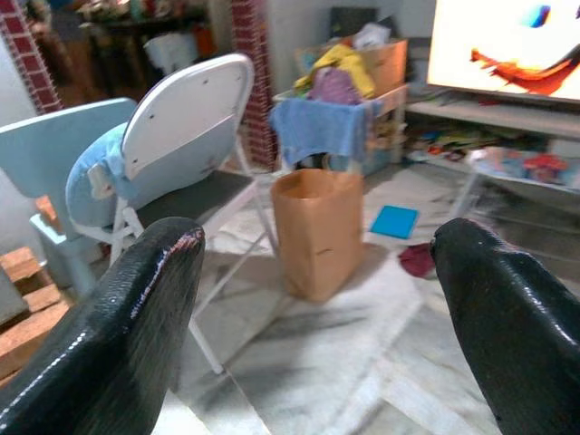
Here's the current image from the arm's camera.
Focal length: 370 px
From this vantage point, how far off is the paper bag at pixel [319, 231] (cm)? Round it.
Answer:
104 centimetres
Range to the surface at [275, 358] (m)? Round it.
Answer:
0.99 metres
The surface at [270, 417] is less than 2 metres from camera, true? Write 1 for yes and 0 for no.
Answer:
1
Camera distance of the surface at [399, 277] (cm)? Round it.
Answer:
119 centimetres
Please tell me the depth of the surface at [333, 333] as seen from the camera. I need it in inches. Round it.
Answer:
41 inches
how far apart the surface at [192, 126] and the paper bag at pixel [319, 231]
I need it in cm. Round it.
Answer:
45 centimetres
